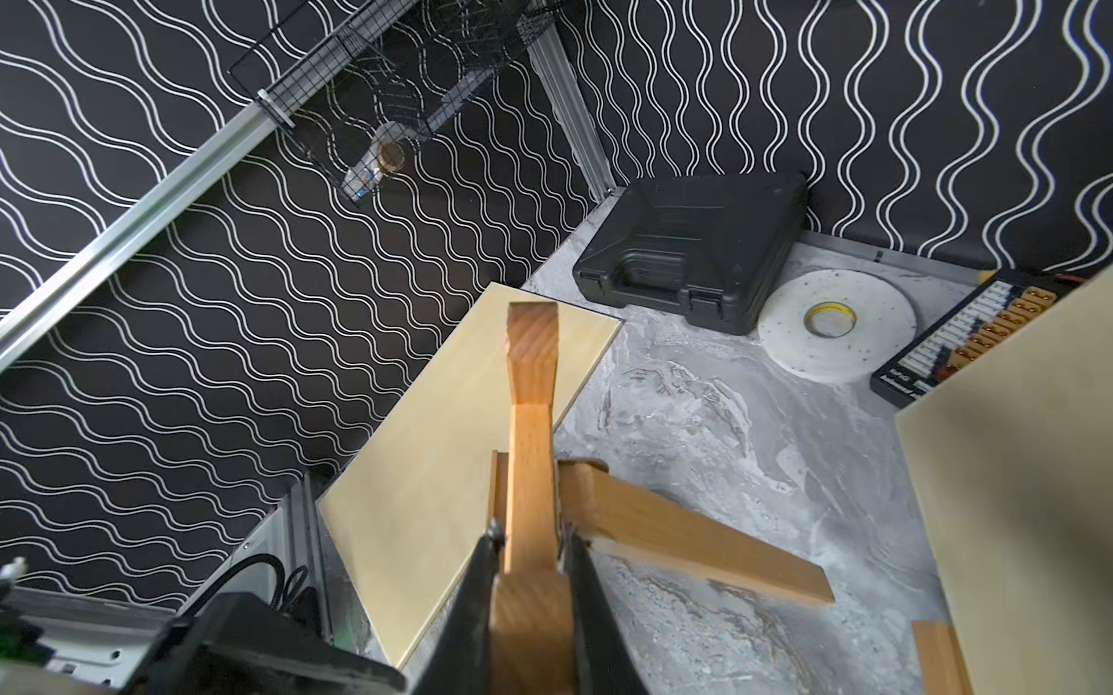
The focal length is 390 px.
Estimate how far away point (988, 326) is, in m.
0.305
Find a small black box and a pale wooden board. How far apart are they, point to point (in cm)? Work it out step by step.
Small black box: pixel (693, 240), depth ~ 45.2 cm
Pale wooden board: pixel (403, 505), depth ~ 52.6 cm
Offset across the image ~ 48.1 cm
Depth offset = 52.6 - 45.2 = 7.4 cm
Total distance = sqrt(offset across the image**2 + depth offset**2) = sqrt(48.1**2 + 7.4**2) = 48.7 cm
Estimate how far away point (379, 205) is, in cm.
56.6
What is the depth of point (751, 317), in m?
0.403
